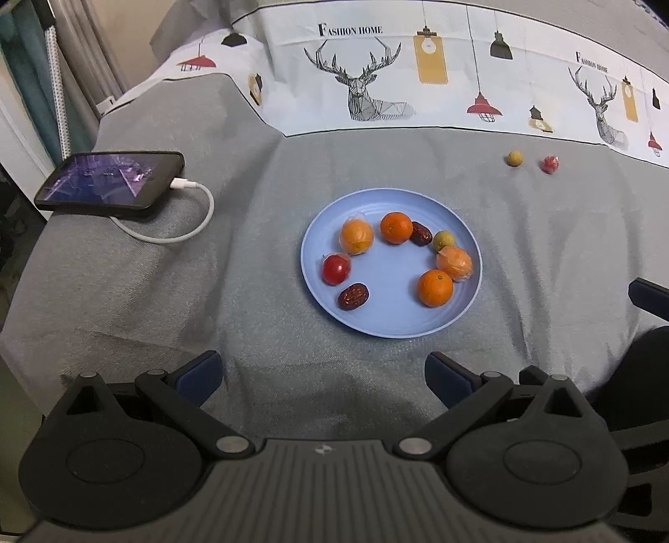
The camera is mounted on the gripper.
Q: What is the distance between the camera and the spot at (366, 262)? (in centimetres)
A: 34.4
Q: I want to know how far the spot at (294, 144) is from the camera. (in centimetres)
A: 48.1
Q: Compute the depth of the spot at (317, 427) in camera coordinates. (in centimetres)
A: 26.0
